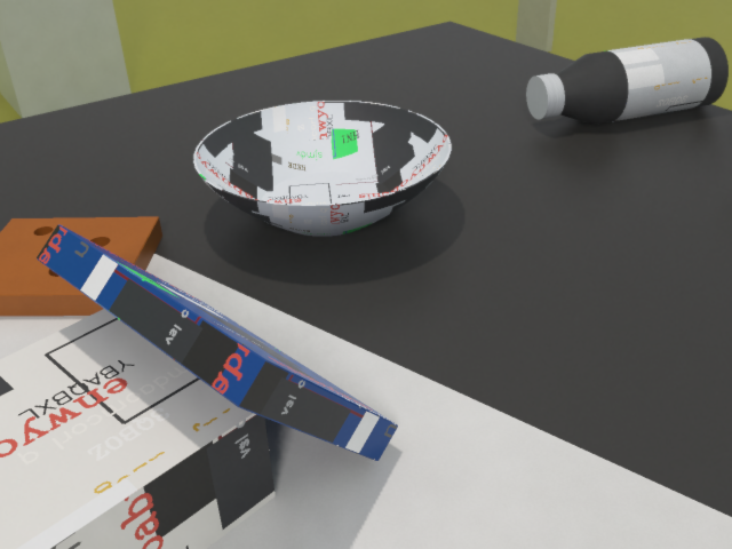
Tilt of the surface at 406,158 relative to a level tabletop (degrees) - 43 deg
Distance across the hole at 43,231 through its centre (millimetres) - 10 mm
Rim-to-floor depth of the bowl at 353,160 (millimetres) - 35 mm
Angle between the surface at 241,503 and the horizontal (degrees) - 90 deg
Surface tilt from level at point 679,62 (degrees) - 46 deg
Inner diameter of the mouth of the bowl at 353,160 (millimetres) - 143 mm
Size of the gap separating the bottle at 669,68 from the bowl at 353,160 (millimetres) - 106 mm
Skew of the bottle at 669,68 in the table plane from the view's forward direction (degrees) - 72 deg
